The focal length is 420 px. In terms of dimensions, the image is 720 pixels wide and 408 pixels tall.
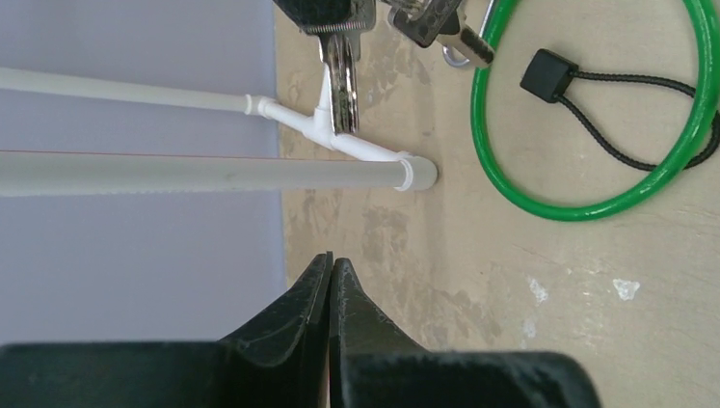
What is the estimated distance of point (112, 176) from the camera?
24.5 centimetres

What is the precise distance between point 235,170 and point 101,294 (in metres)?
0.420

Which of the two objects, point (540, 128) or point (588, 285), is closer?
point (588, 285)

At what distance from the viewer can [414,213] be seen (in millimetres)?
469

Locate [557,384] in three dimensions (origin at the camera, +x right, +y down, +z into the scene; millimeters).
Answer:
(15, 14, 32)

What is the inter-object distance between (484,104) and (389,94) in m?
0.134

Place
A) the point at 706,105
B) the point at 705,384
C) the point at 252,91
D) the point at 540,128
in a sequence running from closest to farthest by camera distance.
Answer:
1. the point at 706,105
2. the point at 705,384
3. the point at 540,128
4. the point at 252,91

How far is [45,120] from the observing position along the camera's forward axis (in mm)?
523

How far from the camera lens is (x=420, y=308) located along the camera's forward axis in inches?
18.53

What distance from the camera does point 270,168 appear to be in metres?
0.313

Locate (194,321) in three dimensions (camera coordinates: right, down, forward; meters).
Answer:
(-0.264, 0.187, 0.655)

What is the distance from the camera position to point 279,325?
0.085 meters

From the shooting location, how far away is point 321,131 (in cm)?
54.6

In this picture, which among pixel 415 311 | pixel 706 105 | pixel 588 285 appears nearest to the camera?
pixel 706 105

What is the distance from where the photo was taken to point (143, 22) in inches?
23.40

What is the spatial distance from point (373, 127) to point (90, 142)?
388mm

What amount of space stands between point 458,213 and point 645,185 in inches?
6.72

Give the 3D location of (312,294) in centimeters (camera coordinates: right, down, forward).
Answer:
(-1.2, 2.2, 10.2)

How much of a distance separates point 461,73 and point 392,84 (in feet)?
0.322

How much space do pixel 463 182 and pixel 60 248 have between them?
52.6cm

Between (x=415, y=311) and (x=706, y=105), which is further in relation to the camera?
(x=415, y=311)

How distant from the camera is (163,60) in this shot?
24.15 inches

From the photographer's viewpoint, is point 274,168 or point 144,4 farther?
point 144,4
